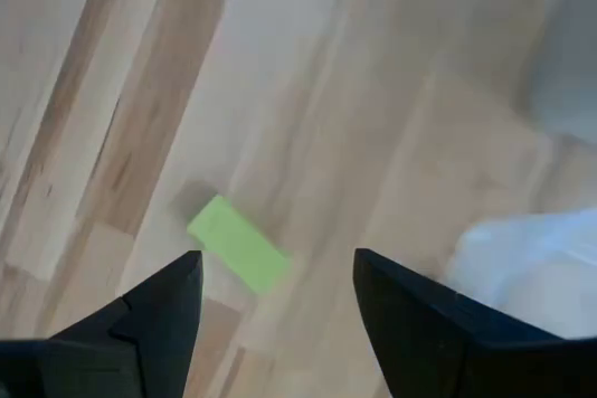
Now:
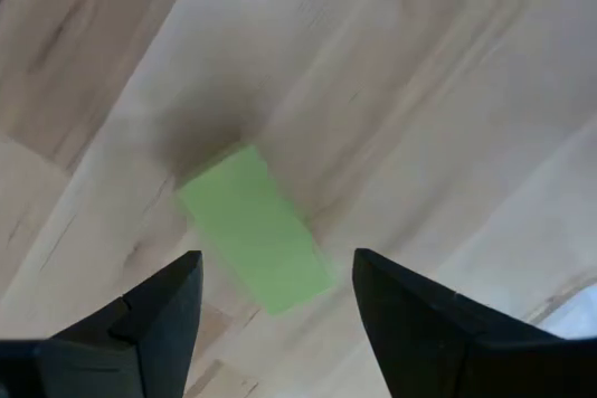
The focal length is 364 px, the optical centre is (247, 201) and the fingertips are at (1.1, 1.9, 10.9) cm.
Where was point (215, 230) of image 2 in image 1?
[216, 248]
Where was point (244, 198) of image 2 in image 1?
[224, 222]
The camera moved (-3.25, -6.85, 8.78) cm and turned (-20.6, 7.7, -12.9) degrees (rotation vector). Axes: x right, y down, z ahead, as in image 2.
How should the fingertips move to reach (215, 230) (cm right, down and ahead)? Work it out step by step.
Match in image 1: (216, 248)
Lens distortion: small
Corrected for the turn = (216, 248) rotated by (20.6, -7.7, 12.9) degrees = (169, 101)
Disparity in y = 101 - 230 = -129 px
Pixels from centre = 101 - 201 = -100 px
Depth = (focal length · move down - pixels from centre · move ahead) / disparity = (364 · (-6.85) - (-100) · 8.78) / (-129) = (-2493.4 - (-878)) / (-129) = -1615.4 / (-129) = 12.5 cm
Right of the camera = (x - centre x) · depth / focal length = (215 - 247) · 12.5 / 364 = -1.1 cm
Down from the camera = (y - centre y) · depth / focal length = (230 - 201) · 12.5 / 364 = 1.0 cm
From the fingertips = (right, down, depth) - fingertips = (-1.1, 1.0, 12.5) - (1.1, 1.9, 10.9) = (-2.2, -0.9, 1.6) cm
Would the fingertips close on that exact spot? no
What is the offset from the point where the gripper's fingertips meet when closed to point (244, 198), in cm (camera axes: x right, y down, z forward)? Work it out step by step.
Match in image 1: (224, 222)
Lens distortion: small
Corrected for the turn = (224, 222) rotated by (20.6, -7.7, 12.9) degrees = (183, 76)
Disparity in y = 76 - 198 = -122 px
Pixels from centre = 76 - 201 = -125 px
Depth = (focal length · move down - pixels from centre · move ahead) / disparity = (364 · (-6.85) - (-125) · 8.78) / (-122) = (-2493.4 - (-1097.5)) / (-122) = -1395.9 / (-122) = 11.4 cm
Right of the camera = (x - centre x) · depth / focal length = (244 - 247) · 11.4 / 364 = -0.1 cm
Down from the camera = (y - centre y) · depth / focal length = (198 - 201) · 11.4 / 364 = -0.1 cm
From the fingertips = (right, down, depth) - fingertips = (-0.1, -0.1, 11.4) - (1.1, 1.9, 10.9) = (-1.2, -2.0, 0.5) cm
Would the fingertips close on that exact spot? maybe
